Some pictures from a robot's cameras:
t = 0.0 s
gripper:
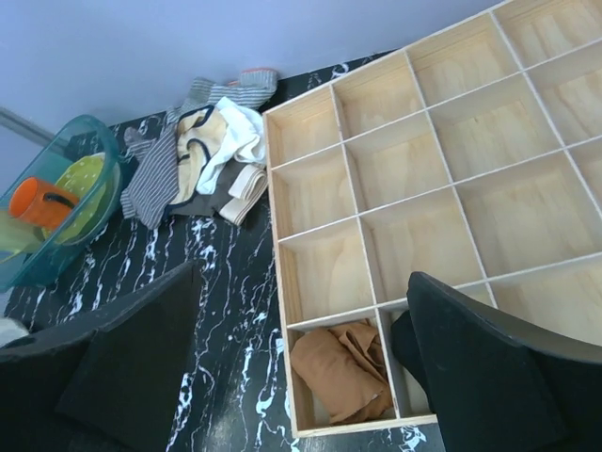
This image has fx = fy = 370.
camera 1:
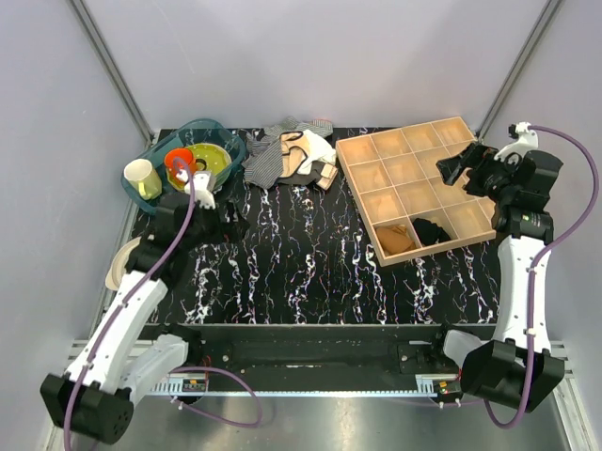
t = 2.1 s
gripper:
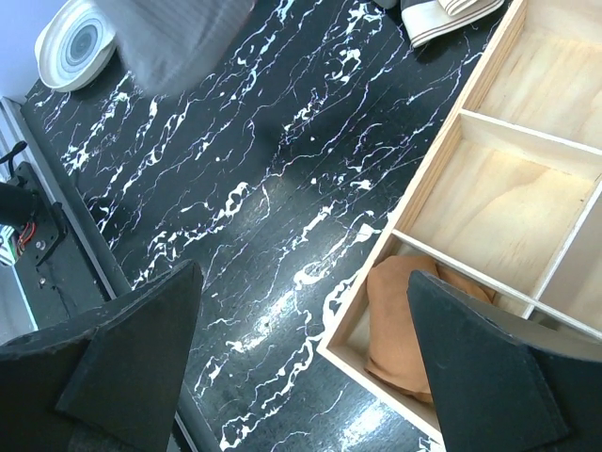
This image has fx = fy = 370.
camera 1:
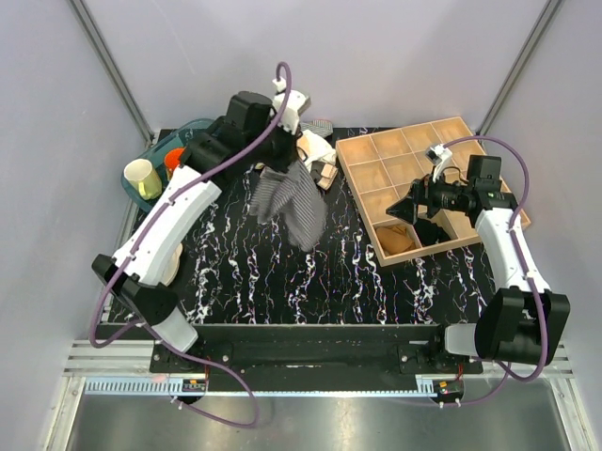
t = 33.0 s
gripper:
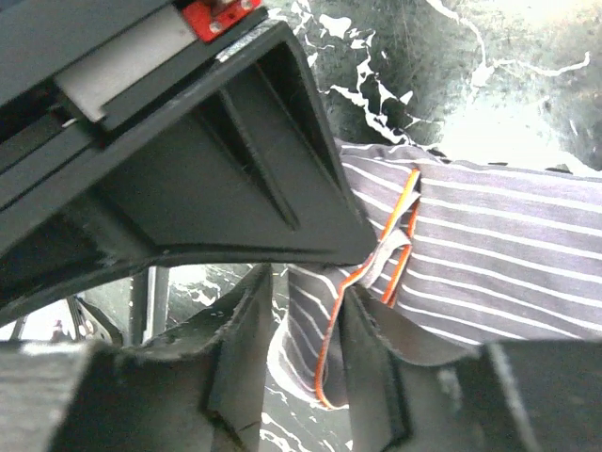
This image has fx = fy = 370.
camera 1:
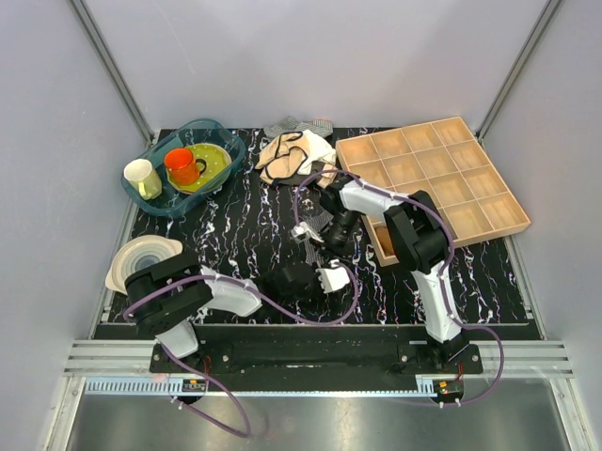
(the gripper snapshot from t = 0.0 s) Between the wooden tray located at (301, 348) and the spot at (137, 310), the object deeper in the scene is the wooden tray located at (301, 348).
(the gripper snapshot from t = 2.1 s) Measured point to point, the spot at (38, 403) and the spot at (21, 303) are sixty-three centimetres apart.
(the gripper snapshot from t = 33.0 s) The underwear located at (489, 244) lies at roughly thirteen centimetres from the camera.
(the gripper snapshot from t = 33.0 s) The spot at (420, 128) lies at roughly thirteen centimetres from the camera.
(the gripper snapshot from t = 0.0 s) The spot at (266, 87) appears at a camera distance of sixty-three centimetres.
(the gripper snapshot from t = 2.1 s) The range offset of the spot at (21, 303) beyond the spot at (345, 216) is nineteen centimetres.
